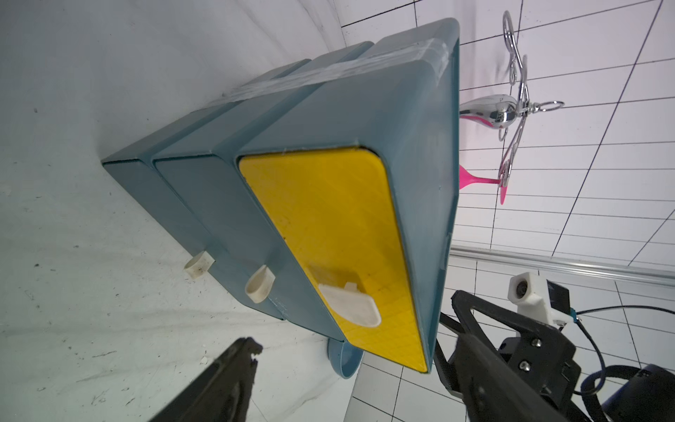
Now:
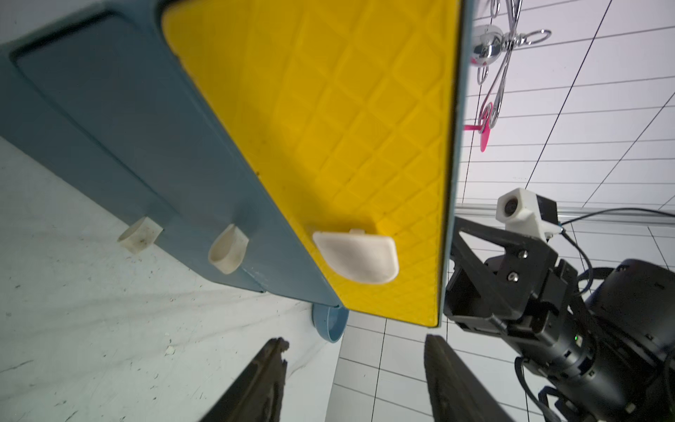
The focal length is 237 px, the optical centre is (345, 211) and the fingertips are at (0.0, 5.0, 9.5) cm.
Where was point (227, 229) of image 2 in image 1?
[261, 269]
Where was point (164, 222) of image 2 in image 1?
[216, 255]
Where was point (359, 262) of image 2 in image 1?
[351, 308]
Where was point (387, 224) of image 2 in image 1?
[371, 282]
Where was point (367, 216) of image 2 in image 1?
[357, 274]
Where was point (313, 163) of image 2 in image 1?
[318, 238]
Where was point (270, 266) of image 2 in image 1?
[290, 299]
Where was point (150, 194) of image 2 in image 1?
[210, 236]
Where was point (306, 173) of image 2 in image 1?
[314, 243]
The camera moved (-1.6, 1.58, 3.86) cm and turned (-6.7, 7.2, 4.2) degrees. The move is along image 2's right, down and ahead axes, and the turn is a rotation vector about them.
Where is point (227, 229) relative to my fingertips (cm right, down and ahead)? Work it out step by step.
In image 1: (261, 269)
Lens distortion: small, but non-square pixels can throw off triangulation
Depth by eye ≈ 12.6 cm
Right of the camera = (x − centre x) × depth ÷ focal length = (227 − 345) × 12.6 ÷ 237 = -6.3 cm
Down from the camera = (y − centre y) × depth ÷ focal length = (229 − 211) × 12.6 ÷ 237 = 1.0 cm
From the fingertips = (right, down, depth) − fingertips = (-6.3, 1.0, 12.6) − (0.0, 5.0, 9.5) = (-6.3, -4.0, 3.1) cm
If I closed now, would that point be between the fingertips? no
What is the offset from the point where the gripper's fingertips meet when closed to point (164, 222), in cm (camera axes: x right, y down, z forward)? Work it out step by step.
In image 1: (216, 255)
Lens distortion: small, but non-square pixels can throw off triangulation
Depth by eye ≈ 15.5 cm
Right of the camera = (x − centre x) × depth ÷ focal length = (164 − 345) × 15.5 ÷ 237 = -11.8 cm
Down from the camera = (y − centre y) × depth ÷ focal length = (222 − 211) × 15.5 ÷ 237 = 0.7 cm
From the fingertips = (right, down, depth) − fingertips = (-11.8, 0.7, 15.5) − (0.0, 5.0, 9.5) = (-11.8, -4.3, 6.0) cm
If I closed now, would that point be between the fingertips? no
